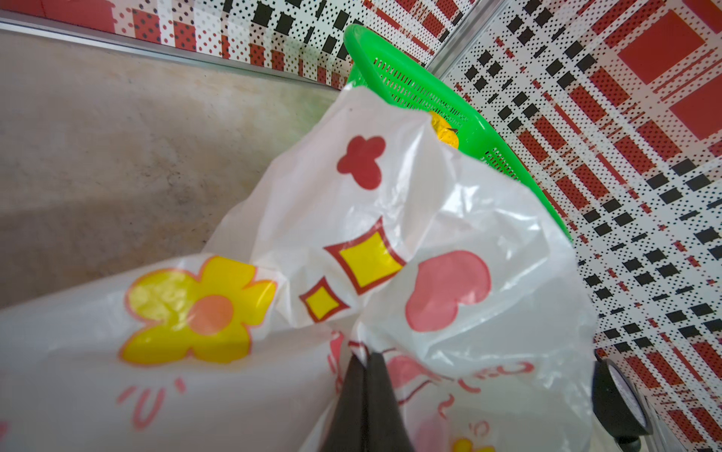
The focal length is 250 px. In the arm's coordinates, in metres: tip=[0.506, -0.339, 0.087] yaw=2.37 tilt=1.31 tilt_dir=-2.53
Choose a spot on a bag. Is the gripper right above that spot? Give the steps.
Bag: pixel (369, 184)
Spot straight below the gripper: (364, 366)
Gap right in the image ~ -0.030 m
Gap up in the image ~ 0.035 m
Image right, in the arm's axes = (cos(yaw), sin(yaw)) = (cos(2.37), sin(2.37)) = (-0.717, 0.697)
Image up, in the arm's axes = (-sin(yaw), cos(yaw)) = (-0.697, -0.717)
Move = gap right * image right + gap up * image up = -0.030 * (-0.717, 0.697) + 0.035 * (-0.697, -0.717) = (-0.003, -0.046) m
Target = tip + move = (0.506, -0.339) + (-0.003, -0.046) = (0.503, -0.385) m
Length of the move = sqrt((-0.003)**2 + (-0.046)**2) = 0.046 m
Lined up (within 0.02 m)? 0.046 >= 0.02, so no
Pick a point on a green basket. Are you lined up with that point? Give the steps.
Green basket: pixel (399, 79)
Spot straight below the gripper: (364, 366)
Gap right in the image ~ 0.042 m
Gap up in the image ~ 0.324 m
Image right, in the arm's axes = (cos(yaw), sin(yaw)) = (cos(2.37), sin(2.37)) = (-0.717, 0.697)
Image up, in the arm's axes = (-sin(yaw), cos(yaw)) = (-0.697, -0.717)
Move = gap right * image right + gap up * image up = 0.042 * (-0.717, 0.697) + 0.324 * (-0.697, -0.717) = (-0.256, -0.203) m
Target = tip + move = (0.506, -0.339) + (-0.256, -0.203) = (0.250, -0.542) m
Length of the move = sqrt((-0.256)**2 + (-0.203)**2) = 0.327 m
Lined up (within 0.02 m)? 0.327 >= 0.02, so no
